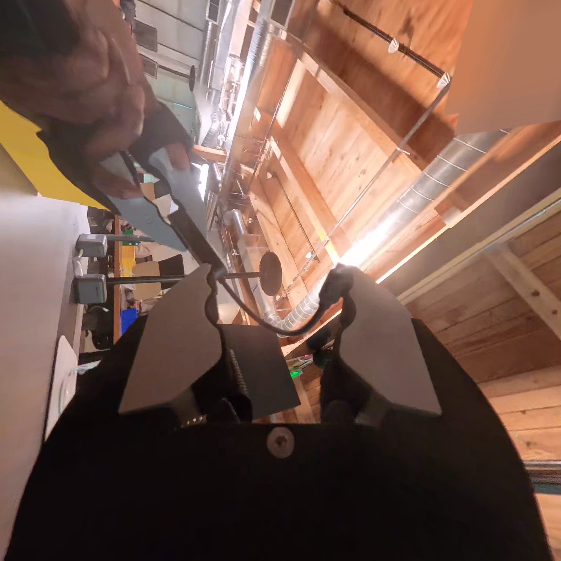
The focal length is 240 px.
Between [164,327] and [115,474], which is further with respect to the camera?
[164,327]

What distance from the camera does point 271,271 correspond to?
2126 millimetres

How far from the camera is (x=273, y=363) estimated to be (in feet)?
2.604

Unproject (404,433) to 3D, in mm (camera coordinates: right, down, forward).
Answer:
(29, 35, 55)

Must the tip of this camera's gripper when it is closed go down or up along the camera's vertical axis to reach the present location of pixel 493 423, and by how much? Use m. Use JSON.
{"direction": "down", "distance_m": 0.043}

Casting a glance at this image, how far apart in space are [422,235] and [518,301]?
944 mm

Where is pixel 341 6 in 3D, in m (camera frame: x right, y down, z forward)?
(0.837, -3.746, 3.219)

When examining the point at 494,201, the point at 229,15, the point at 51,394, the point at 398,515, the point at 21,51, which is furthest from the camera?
the point at 229,15

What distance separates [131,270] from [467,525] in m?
2.500

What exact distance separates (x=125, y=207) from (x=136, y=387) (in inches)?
6.45

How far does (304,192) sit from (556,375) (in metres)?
3.245

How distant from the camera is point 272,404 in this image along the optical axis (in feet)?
2.278

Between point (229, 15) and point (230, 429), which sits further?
point (229, 15)

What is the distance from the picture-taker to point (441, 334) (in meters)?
2.364

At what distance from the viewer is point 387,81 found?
2756mm

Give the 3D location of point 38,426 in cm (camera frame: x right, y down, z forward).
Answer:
(-38.4, 23.2, 37.4)

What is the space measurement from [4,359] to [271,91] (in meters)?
5.879

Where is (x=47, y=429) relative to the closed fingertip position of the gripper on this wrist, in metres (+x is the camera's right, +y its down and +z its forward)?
(-0.393, 0.260, 0.253)

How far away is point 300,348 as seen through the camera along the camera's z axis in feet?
9.296

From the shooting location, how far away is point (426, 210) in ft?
5.862

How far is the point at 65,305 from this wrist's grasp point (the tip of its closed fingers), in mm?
612

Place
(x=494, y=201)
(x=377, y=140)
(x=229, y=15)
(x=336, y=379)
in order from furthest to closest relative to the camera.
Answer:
1. (x=229, y=15)
2. (x=377, y=140)
3. (x=494, y=201)
4. (x=336, y=379)

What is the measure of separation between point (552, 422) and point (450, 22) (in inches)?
137.84

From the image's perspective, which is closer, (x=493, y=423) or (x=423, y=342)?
(x=493, y=423)

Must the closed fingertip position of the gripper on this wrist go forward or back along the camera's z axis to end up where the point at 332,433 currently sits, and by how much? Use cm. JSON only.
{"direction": "back", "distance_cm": 9.3}

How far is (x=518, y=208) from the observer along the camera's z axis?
1.406 m

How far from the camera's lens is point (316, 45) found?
3770 millimetres
